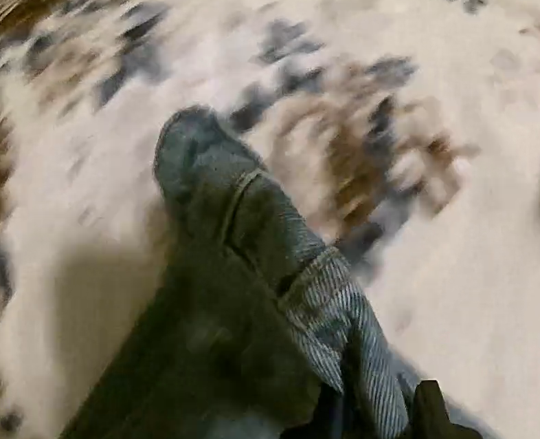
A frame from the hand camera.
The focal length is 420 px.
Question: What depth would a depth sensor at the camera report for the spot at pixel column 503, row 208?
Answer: It's about 27.1 cm away.

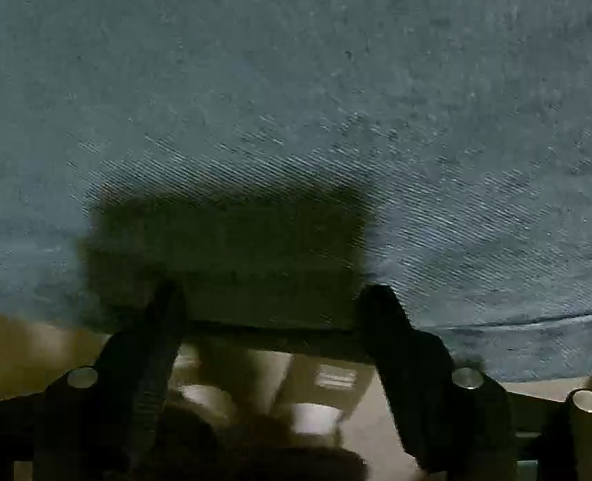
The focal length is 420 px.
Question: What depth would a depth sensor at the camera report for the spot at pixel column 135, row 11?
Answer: It's about 10.8 cm away.

